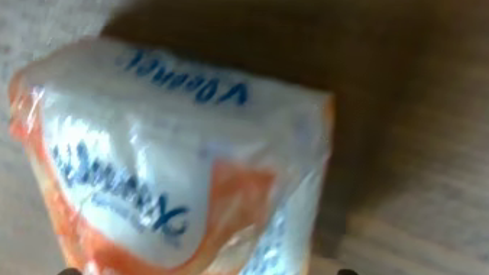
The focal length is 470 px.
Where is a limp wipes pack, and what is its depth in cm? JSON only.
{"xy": [175, 145], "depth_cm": 6.7}
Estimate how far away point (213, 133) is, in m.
0.066
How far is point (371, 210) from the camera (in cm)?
8.9
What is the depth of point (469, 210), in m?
0.079
